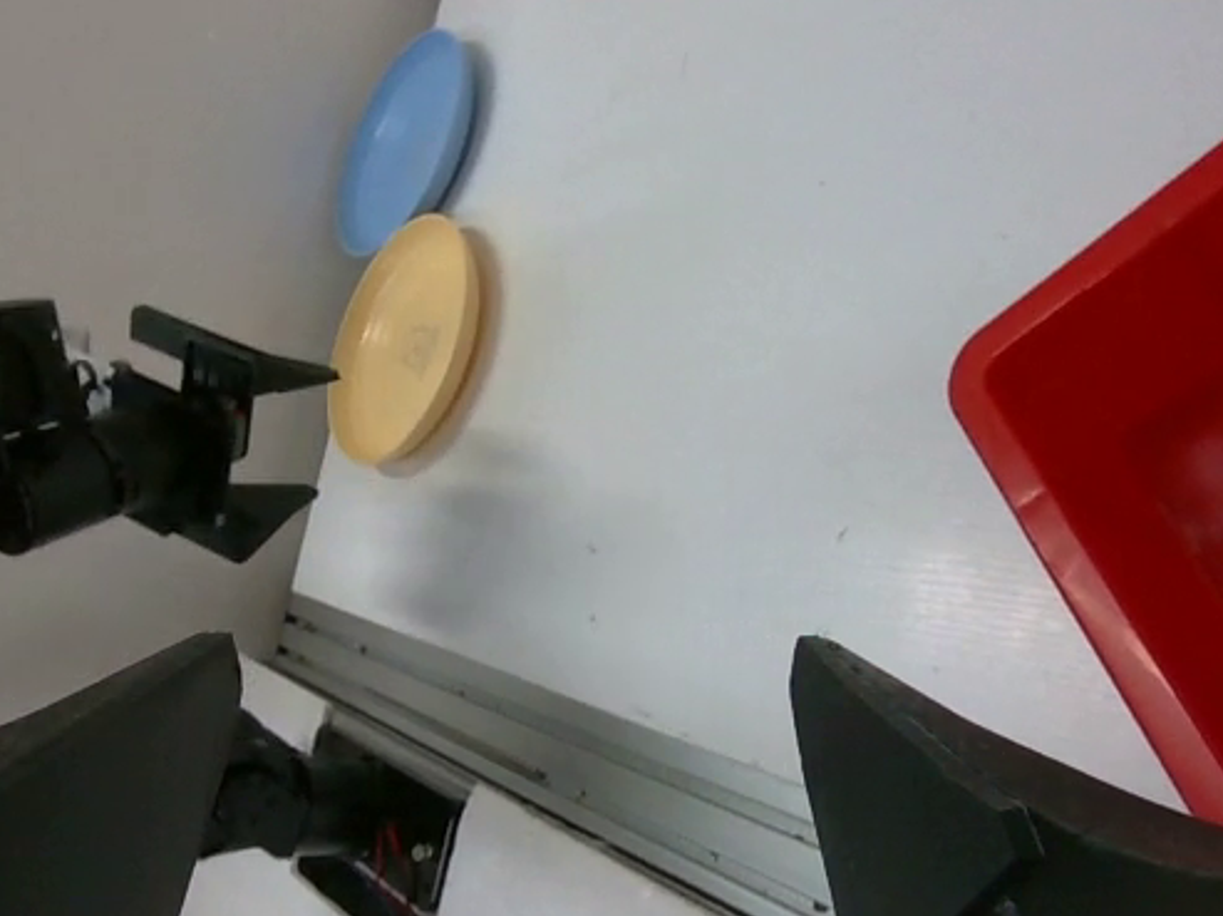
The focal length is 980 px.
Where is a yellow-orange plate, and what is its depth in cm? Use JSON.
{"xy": [408, 333], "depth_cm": 78.2}
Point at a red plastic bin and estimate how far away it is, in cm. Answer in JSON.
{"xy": [1139, 403], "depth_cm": 31.3}
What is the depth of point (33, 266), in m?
0.772
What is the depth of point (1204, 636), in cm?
27.8
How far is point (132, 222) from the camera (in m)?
0.812
